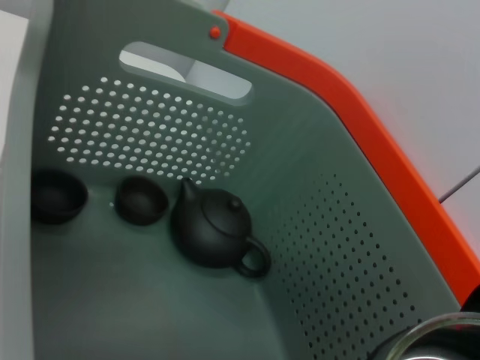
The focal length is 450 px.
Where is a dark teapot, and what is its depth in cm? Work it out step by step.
Location: (211, 219)
Endpoints: (172, 214), (263, 244)
Apparent size = sqrt((263 - 172)^2 + (244 - 214)^2) = 96 px
Actual size ≈ 9.2 cm
Distance from the camera = focal length * actual size / apparent size = 450 * 9.2 / 96 = 43.1 cm
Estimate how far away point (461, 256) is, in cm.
29.8
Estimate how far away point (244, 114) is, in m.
0.411
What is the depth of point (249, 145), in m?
0.437
